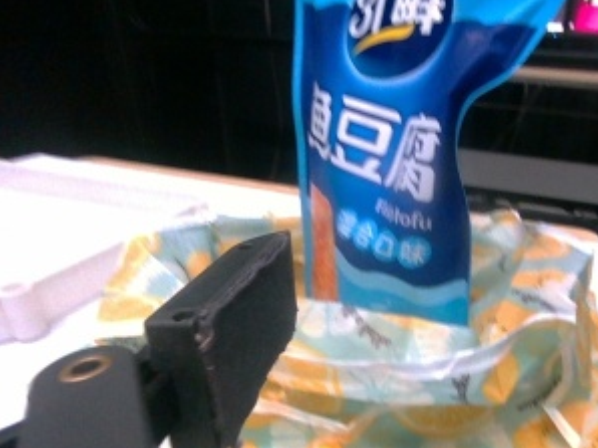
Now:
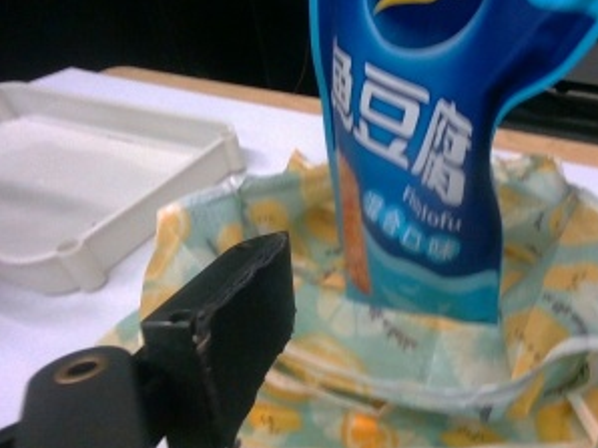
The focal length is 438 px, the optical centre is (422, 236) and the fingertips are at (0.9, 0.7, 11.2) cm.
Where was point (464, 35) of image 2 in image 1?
[433, 60]
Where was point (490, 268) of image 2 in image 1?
[459, 277]
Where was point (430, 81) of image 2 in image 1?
[402, 103]
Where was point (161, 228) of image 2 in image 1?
[130, 244]
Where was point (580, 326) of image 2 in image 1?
[549, 308]
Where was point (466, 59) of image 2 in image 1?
[434, 77]
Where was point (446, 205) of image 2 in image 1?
[418, 202]
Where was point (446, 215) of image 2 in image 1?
[417, 215]
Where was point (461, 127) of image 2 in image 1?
[429, 127]
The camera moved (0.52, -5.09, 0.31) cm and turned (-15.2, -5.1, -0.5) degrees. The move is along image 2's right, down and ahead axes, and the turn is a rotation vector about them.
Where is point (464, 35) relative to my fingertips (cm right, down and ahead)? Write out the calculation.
In image 1: (433, 60)
Lens distortion: small
With the camera's turn undone = (433, 60) rotated by (15.2, 5.1, 0.5) degrees = (480, -97)
Parallax in y = -97 - 35 = -132 px
Pixels from centre = -97 - 236 = -333 px
Depth = (focal length × move down - pixels from centre × move ahead) / parallax = (438 × (-5.09) - (-333) × 0.31) / (-132) = (-2229.42 - (-103.23)) / (-132) = -2126.19 / (-132) = 16.1 cm
Right of the camera = (x - centre x) × depth / focal length = (464 - 422) × 16.1 / 438 = 1.5 cm
Down from the camera = (y - centre y) × depth / focal length = (35 - 236) × 16.1 / 438 = -7.4 cm
From the fingertips = (right, down, depth) - fingertips = (1.5, -7.4, 16.1) - (0.9, 0.7, 11.2) = (0.6, -8.1, 4.9) cm
Would closing now pinch that exact spot? no
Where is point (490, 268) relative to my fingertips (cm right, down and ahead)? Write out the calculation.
In image 1: (459, 277)
Lens distortion: small
With the camera's turn undone = (459, 277) rotated by (15.2, 5.1, 0.5) degrees = (500, 160)
Parallax in y = 160 - 268 = -108 px
Pixels from centre = 160 - 236 = -76 px
Depth = (focal length × move down - pixels from centre × move ahead) / parallax = (438 × (-5.09) - (-76) × 0.31) / (-108) = (-2229.42 - (-23.56)) / (-108) = -2205.86 / (-108) = 20.4 cm
Right of the camera = (x - centre x) × depth / focal length = (490 - 422) × 20.4 / 438 = 3.2 cm
Down from the camera = (y - centre y) × depth / focal length = (268 - 236) × 20.4 / 438 = 1.5 cm
From the fingertips = (right, down, depth) - fingertips = (3.2, 1.5, 20.4) - (0.9, 0.7, 11.2) = (2.3, 0.8, 9.2) cm
Would closing now pinch that exact spot? no
